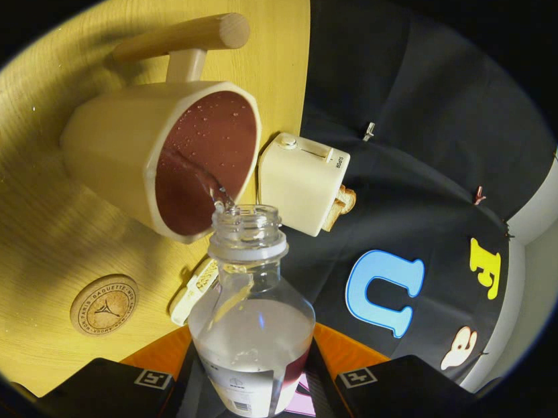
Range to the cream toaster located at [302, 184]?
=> The depth is 15.2in.
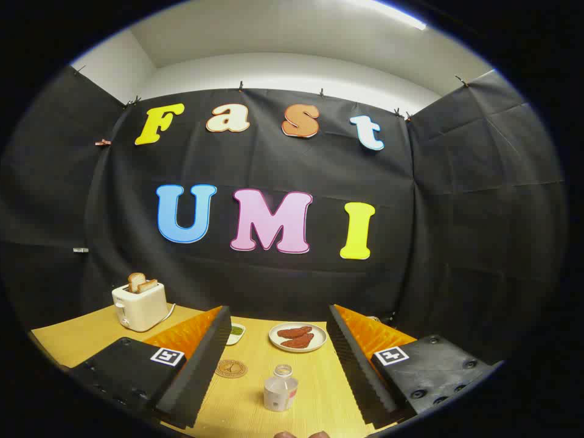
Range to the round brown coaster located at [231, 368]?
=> The depth is 13.9in.
